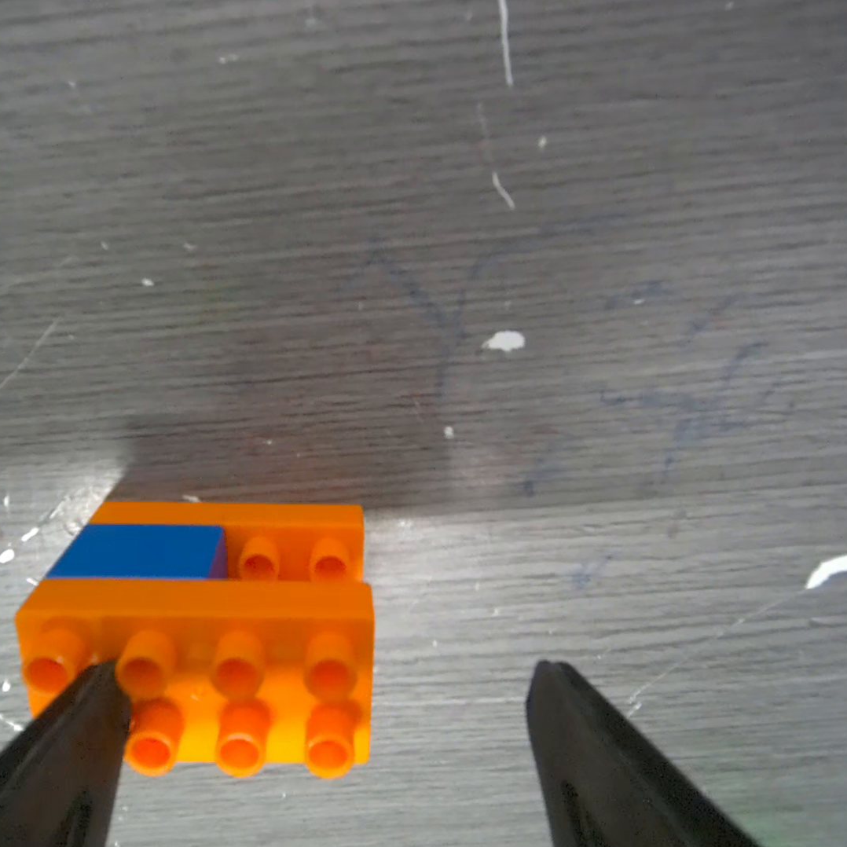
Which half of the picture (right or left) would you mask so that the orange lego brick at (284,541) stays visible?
Right.
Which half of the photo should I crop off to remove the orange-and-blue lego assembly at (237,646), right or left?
Left.
